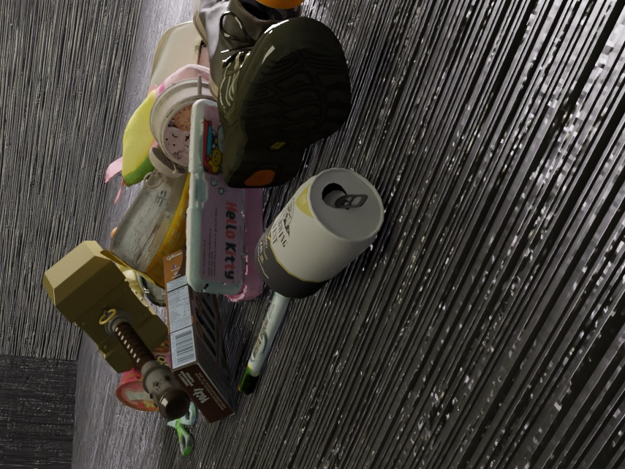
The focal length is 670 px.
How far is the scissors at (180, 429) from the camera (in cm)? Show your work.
Edge pixels: (190, 403), (190, 454)
Real size across the line of sight ≈ 7.6 cm
Size in pixels = 454 - 403 = 51 px
Depth = focal length × real size / size in pixels = 670 × 7.6 / 51 = 99.8 cm
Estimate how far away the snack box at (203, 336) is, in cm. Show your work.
Edge pixels: (181, 251), (209, 422)
Real size across the line of sight ≈ 20.6 cm
Size in pixels = √((209 - 181)² + (422 - 251)²) = 173 px
Depth = focal length × real size / size in pixels = 670 × 20.6 / 173 = 79.8 cm
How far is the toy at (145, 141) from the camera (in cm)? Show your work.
Edge pixels: (198, 63), (114, 202)
Real size across the line of sight ≈ 22.8 cm
Size in pixels = √((198 - 114)² + (202 - 63)²) = 162 px
Depth = focal length × real size / size in pixels = 670 × 22.8 / 162 = 94.3 cm
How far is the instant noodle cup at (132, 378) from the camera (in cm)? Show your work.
Edge pixels: (166, 340), (147, 412)
Real size across the line of sight ≈ 11.9 cm
Size in pixels = √((166 - 147)² + (412 - 340)²) = 74 px
Depth = focal length × real size / size in pixels = 670 × 11.9 / 74 = 107.7 cm
